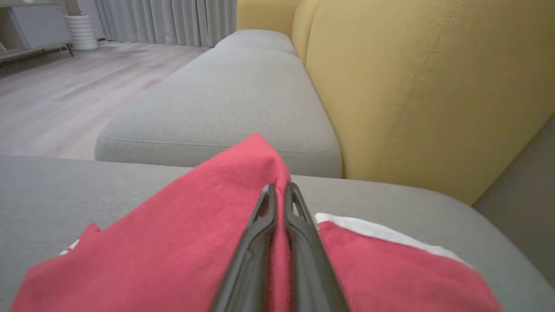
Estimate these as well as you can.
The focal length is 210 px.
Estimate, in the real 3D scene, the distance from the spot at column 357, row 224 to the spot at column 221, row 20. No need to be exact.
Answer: 362 cm
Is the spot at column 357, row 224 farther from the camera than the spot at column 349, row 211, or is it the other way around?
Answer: the spot at column 349, row 211
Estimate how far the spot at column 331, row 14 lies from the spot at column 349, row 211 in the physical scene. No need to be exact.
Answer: 86 cm
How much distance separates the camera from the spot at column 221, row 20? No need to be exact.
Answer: 295 cm
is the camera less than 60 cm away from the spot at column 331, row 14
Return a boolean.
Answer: false
